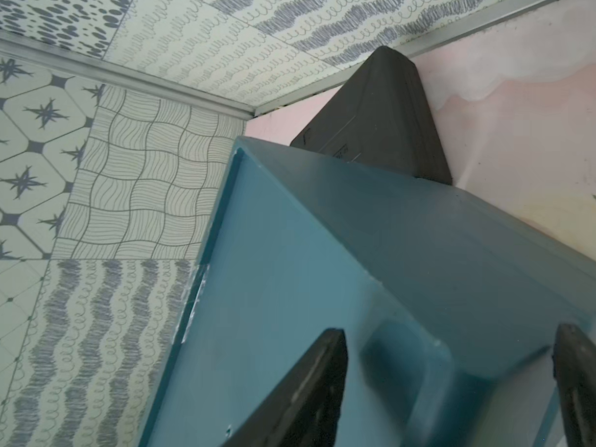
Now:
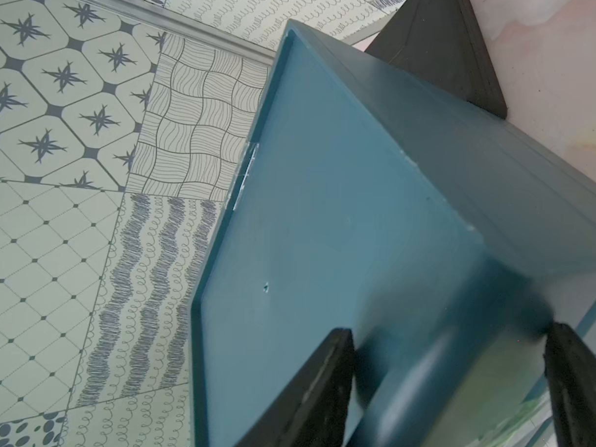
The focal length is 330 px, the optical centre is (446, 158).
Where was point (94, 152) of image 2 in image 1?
[14, 218]
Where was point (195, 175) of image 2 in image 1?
[135, 233]
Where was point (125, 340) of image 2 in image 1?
[45, 427]
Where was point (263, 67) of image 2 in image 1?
[214, 114]
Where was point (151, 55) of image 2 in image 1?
[86, 109]
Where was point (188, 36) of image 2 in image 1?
[130, 87]
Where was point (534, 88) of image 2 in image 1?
[474, 160]
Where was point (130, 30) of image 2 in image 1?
[62, 84]
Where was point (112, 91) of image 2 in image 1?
[39, 150]
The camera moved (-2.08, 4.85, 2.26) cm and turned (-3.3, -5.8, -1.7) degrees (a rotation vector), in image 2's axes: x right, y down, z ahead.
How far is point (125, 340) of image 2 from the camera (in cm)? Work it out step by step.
Same point in image 1: (45, 427)
Lens distortion: small, but non-square pixels can throw off triangulation
Estimated depth ≈ 61.7 cm
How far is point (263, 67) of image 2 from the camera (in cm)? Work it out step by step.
Same point in image 1: (214, 114)
Lens distortion: small, but non-square pixels can throw off triangulation
Estimated depth ≈ 80.2 cm
